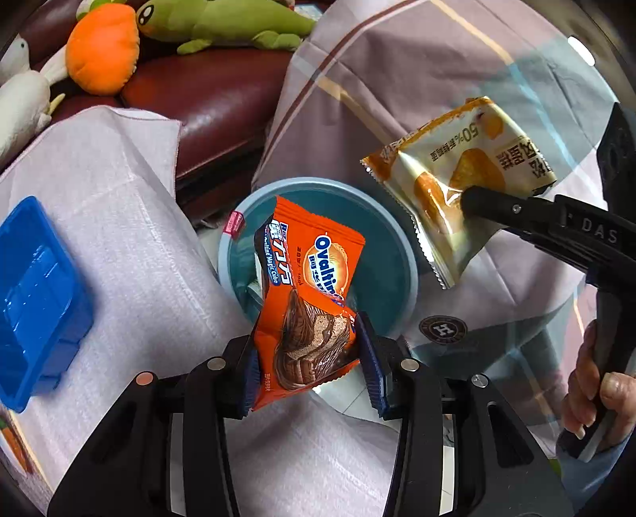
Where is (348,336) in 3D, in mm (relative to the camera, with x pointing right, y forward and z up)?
(16, 99, -33)

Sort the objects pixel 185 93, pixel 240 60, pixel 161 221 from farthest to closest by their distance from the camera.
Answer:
pixel 240 60, pixel 185 93, pixel 161 221

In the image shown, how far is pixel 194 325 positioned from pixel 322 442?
0.116 m

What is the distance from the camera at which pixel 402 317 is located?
0.829 ft

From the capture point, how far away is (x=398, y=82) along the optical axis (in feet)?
0.685

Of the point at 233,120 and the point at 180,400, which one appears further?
the point at 233,120

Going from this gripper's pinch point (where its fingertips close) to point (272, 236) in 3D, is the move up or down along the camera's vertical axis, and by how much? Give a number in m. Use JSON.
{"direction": "up", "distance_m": 0.043}

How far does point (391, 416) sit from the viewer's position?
0.062 meters

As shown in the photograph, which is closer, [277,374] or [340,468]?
[277,374]

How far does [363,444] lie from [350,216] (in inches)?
11.09

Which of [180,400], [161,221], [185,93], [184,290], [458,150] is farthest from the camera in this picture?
[185,93]

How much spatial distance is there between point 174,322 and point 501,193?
0.715ft

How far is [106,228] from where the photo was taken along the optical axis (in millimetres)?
150

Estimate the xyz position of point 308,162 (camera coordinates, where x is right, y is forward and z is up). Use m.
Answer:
(-0.004, 0.313, 0.130)

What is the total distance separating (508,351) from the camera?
0.234 meters

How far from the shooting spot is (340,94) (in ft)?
0.796

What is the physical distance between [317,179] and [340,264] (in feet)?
0.721

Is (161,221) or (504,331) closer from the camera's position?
(161,221)

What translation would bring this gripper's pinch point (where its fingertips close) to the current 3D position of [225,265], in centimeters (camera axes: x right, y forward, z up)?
(-8.4, 10.0, 2.9)

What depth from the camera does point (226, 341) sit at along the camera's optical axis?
146 mm

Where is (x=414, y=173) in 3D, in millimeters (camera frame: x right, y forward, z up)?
(59, 124, 49)

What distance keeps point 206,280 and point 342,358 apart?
12.2cm

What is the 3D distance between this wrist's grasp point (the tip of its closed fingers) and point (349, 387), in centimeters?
58.1

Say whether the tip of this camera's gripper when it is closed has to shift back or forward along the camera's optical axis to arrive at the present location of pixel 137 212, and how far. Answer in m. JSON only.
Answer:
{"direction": "forward", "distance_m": 0.035}

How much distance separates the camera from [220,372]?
69 mm

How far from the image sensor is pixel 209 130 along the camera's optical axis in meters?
0.377

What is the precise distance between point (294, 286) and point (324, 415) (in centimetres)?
11.2
